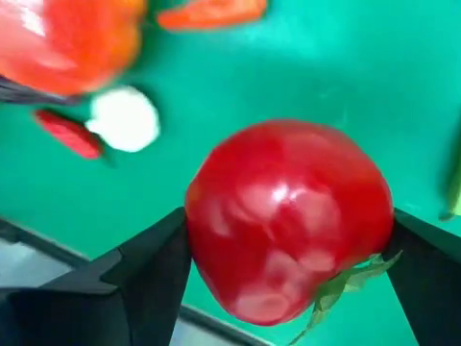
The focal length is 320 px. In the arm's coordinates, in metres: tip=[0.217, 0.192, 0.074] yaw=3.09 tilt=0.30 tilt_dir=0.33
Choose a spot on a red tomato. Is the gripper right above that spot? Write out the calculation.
Red tomato: at (290, 221)
Going straight down, the gripper lands at: (295, 226)
Gap right in the image ~ 0.003 m
Gap up in the image ~ 0.019 m
Image right, in the arm's axes = (cos(yaw), sin(yaw)) = (cos(3.09), sin(3.09)) = (-0.999, 0.052)
Image up, in the arm's axes = (-sin(yaw), cos(yaw)) = (-0.052, -0.999)
Move = gap right * image right + gap up * image up = 0.003 * (-0.999, 0.052) + 0.019 * (-0.052, -0.999) = (-0.004, -0.019) m
Goal = tip + move = (0.217, 0.192) + (-0.004, -0.019) = (0.213, 0.173) m
Length of the move = sqrt((-0.004)**2 + (-0.019)**2) = 0.019 m
Lined up (within 0.02 m)? 0.019 < 0.02, so yes
